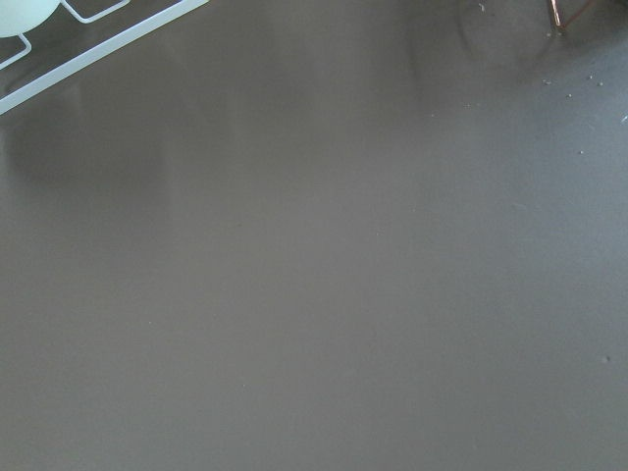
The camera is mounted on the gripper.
Question: please estimate depth for the spot at x=591, y=107
(in inches)
Answer: ~14.8 in

Question: Tell me how far into the scene the spot at x=583, y=105 sits, measured from the camera. (in inches)
Answer: ~14.8 in

Question: What is the distance between the camera and the spot at x=53, y=383? (in inches)
Answer: ~13.4 in

Question: What depth does the camera see the spot at x=136, y=84 at? (in inches)
Answer: ~14.4 in

Question: Camera-to-spot at x=247, y=292 range? (in inches)
Answer: ~13.7 in

Question: Quick one: depth of the spot at x=258, y=425? (in inches)
Answer: ~13.3 in

Question: How far is the spot at x=332, y=221 from me, looking through this camera? (in inches)
Answer: ~14.0 in

Question: What is the direct line distance between the spot at x=258, y=425 and the spot at x=247, y=292? (in inches)
Answer: ~3.8 in

